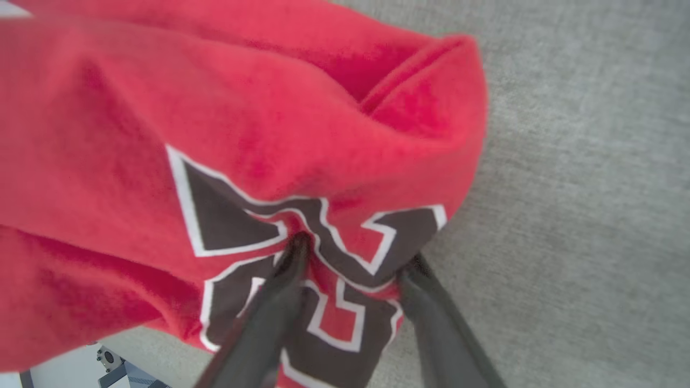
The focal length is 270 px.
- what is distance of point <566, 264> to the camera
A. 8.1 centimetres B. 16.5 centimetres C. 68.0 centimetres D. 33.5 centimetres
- A. 8.1 centimetres
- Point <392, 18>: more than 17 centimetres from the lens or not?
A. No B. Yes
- A. No
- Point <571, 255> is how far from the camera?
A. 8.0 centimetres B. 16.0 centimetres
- A. 8.0 centimetres
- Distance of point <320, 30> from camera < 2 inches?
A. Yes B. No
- B. No
